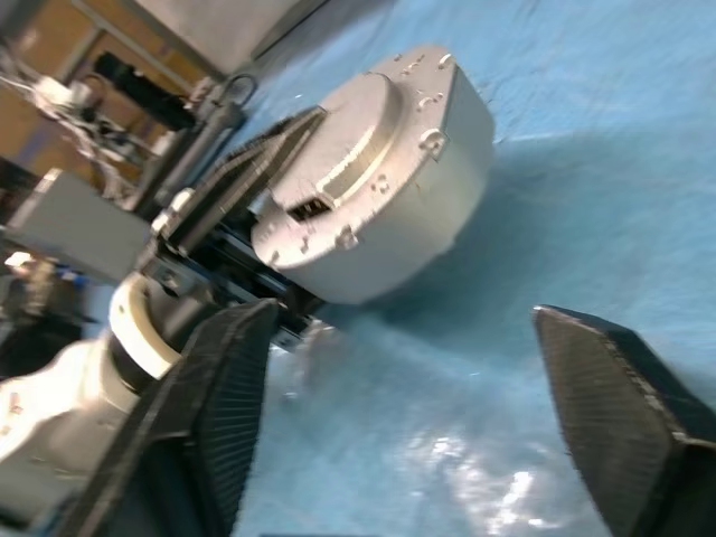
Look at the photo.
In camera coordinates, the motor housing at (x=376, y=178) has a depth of 120 mm.
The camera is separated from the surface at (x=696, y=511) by 60 mm.
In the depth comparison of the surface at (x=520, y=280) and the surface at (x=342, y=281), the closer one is the surface at (x=342, y=281).
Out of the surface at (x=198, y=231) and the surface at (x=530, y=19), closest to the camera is the surface at (x=198, y=231).
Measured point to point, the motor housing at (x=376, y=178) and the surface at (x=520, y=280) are 68 mm apart.
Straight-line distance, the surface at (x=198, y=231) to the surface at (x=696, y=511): 153 mm.
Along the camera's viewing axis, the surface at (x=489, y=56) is 244 mm out.
